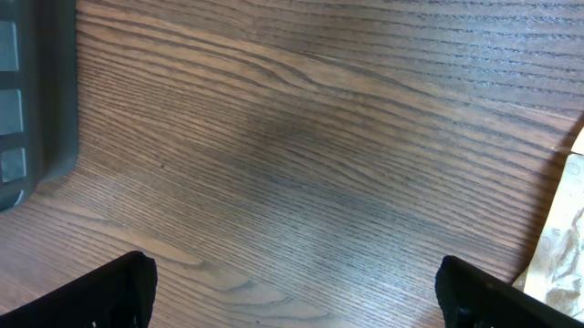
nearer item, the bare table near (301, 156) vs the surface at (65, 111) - The bare table near (301, 156)
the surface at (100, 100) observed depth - 22 cm
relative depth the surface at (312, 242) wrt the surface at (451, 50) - 5 cm
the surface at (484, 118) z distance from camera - 15 cm
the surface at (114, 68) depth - 21 cm
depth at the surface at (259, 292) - 22 cm
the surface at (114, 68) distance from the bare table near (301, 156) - 15 cm
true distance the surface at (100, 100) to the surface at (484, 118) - 25 cm
